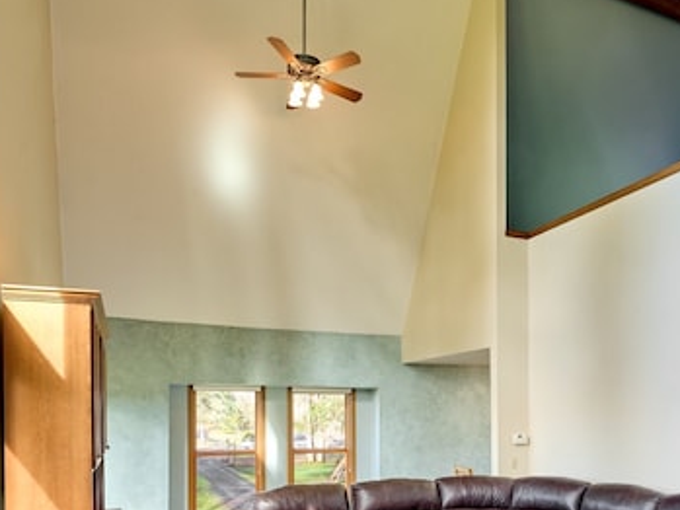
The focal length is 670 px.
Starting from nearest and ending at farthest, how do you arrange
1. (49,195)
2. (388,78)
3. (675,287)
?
(675,287) < (49,195) < (388,78)

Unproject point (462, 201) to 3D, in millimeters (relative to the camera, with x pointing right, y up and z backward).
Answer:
(1328, 556, -7217)

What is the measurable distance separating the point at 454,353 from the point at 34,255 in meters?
4.29

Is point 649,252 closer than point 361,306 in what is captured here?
Yes

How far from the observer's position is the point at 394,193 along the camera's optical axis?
7.66 m

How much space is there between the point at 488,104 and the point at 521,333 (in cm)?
234

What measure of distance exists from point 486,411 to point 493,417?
2760 millimetres

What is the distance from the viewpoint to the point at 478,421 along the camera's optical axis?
29.6ft

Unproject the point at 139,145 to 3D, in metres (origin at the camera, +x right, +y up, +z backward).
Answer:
(-1.87, 1.00, -6.56)

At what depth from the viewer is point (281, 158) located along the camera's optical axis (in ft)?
23.1

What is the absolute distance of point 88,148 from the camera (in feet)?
21.1

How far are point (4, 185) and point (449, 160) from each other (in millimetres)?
4759

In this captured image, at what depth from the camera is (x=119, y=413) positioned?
23.8 ft

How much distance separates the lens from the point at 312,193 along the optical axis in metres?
7.34

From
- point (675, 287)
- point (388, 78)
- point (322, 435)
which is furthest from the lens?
point (322, 435)

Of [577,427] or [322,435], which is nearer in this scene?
[577,427]

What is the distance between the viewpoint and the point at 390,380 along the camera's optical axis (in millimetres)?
8547

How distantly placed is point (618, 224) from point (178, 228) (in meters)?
4.28

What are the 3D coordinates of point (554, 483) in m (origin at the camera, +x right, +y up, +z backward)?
(1.81, -1.93, -5.36)

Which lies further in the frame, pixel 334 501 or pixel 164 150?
pixel 164 150

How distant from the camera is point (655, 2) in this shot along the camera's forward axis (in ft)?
24.6

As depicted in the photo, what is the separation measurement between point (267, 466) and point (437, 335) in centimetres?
265

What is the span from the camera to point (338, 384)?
829 centimetres
